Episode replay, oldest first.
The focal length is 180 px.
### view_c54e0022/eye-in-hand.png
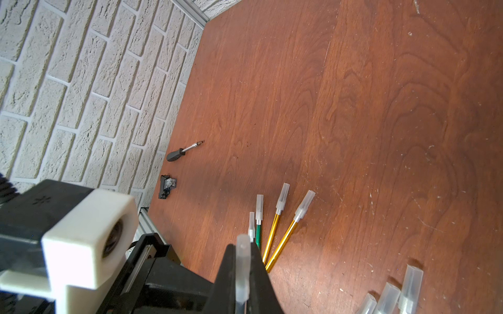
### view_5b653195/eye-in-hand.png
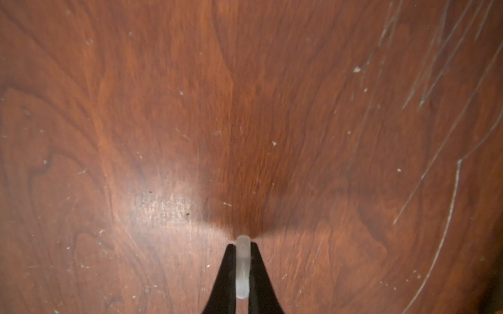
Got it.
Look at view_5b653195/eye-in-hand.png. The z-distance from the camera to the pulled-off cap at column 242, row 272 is 3 inches.
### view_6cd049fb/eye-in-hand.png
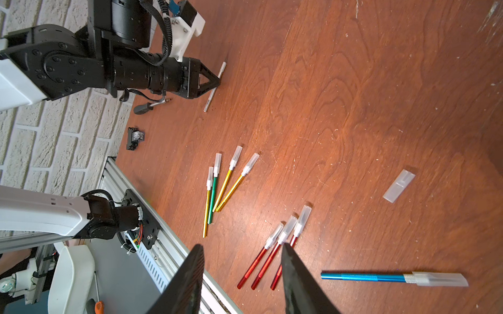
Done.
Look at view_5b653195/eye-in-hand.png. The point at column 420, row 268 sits 5 inches from the camera.
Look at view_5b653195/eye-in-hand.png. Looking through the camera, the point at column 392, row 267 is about 5 inches away.
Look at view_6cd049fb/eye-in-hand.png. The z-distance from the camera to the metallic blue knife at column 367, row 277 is 9 inches.
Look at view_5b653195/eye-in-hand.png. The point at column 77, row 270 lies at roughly 4 inches from the camera.
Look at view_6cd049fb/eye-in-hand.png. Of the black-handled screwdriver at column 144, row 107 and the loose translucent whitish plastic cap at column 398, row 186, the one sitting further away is the black-handled screwdriver.
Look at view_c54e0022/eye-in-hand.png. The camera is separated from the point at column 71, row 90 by 19 inches.
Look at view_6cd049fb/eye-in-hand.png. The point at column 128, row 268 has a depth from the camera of 21 inches.
